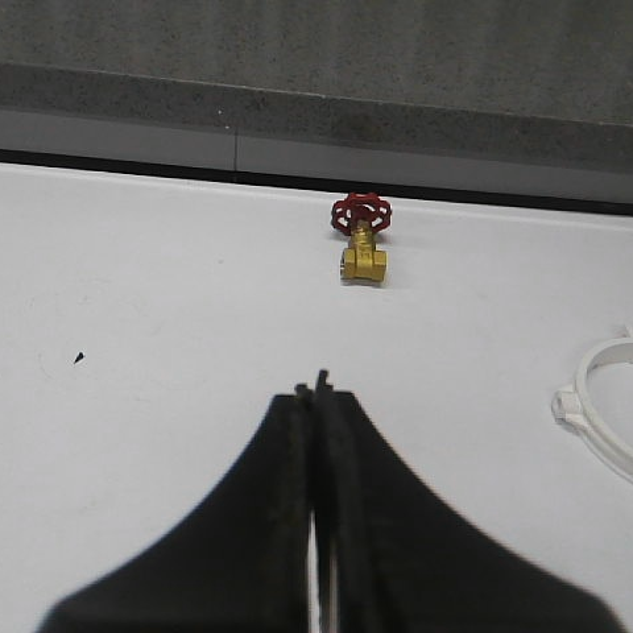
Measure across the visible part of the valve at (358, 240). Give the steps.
Physical span ≈ 7.1 cm
Opposite edges: (356, 277), (362, 194)
Span in pixels = √((362 - 356)² + (277 - 194)²) = 83 px
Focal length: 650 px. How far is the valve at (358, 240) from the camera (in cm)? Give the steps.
Distance = focal length × physical span / span in pixels = 650 × 7.1 / 83 = 55.6 cm
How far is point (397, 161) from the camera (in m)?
0.598
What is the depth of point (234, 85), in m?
0.546
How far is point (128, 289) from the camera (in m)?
0.491
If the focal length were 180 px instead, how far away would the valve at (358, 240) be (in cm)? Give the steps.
Distance = focal length × physical span / span in pixels = 180 × 7.1 / 83 = 15.4 cm
